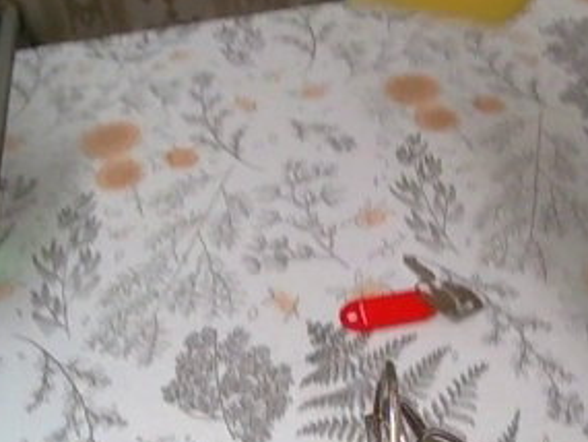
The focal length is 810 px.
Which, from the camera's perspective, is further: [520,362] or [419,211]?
[419,211]

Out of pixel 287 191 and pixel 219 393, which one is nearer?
pixel 219 393

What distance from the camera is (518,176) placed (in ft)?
1.539

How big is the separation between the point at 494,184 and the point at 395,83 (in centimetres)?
12.8

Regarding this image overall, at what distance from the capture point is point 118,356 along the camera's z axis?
396 mm

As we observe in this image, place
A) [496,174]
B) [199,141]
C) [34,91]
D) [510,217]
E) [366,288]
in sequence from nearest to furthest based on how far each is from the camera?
1. [366,288]
2. [510,217]
3. [496,174]
4. [199,141]
5. [34,91]

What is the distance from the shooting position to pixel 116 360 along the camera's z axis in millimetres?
394

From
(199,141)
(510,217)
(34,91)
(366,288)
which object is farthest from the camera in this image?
(34,91)

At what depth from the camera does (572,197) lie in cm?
45.1

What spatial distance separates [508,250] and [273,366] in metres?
0.141

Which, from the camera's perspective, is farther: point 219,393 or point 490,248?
point 490,248

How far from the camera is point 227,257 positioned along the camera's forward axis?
441mm

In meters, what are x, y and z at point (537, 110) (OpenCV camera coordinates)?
(0.161, -0.073, 0.520)

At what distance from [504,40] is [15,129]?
0.351 m

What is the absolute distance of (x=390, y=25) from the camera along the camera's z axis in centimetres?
62.4

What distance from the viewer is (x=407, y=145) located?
1.650 ft

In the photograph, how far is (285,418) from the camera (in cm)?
35.8

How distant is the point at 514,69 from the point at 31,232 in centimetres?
33.6

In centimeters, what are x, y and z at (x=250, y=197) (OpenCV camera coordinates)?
(-2.4, -1.4, 47.9)

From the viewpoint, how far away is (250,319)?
405mm

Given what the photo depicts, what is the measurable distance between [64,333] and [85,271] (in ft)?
0.144

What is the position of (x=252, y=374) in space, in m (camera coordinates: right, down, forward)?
(-0.019, 0.072, 0.378)

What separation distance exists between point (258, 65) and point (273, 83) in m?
0.030
